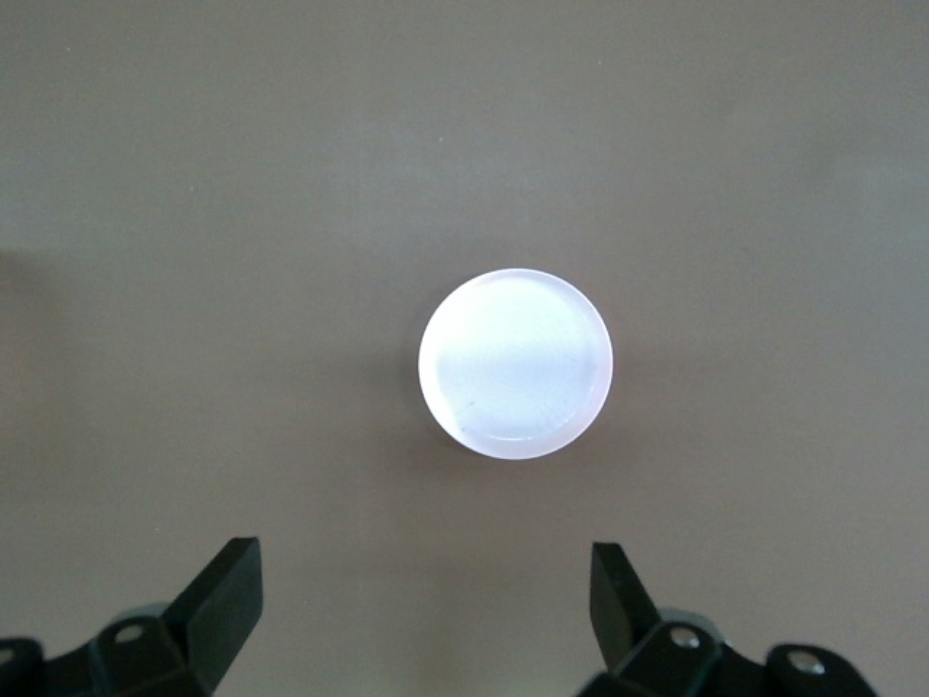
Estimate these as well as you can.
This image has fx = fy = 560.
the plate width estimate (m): 0.18
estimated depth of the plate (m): 0.55
